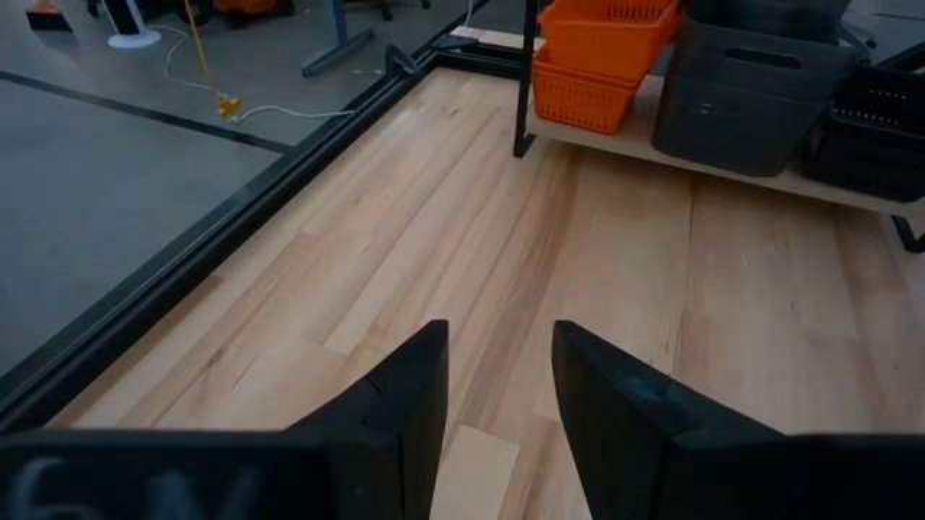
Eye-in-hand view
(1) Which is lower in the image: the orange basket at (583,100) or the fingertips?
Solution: The fingertips
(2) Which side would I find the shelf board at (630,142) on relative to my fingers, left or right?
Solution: right
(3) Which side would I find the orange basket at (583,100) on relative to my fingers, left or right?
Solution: right
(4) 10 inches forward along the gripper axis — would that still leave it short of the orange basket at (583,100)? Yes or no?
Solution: Yes
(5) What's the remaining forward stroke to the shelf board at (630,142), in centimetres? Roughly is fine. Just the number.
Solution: 41
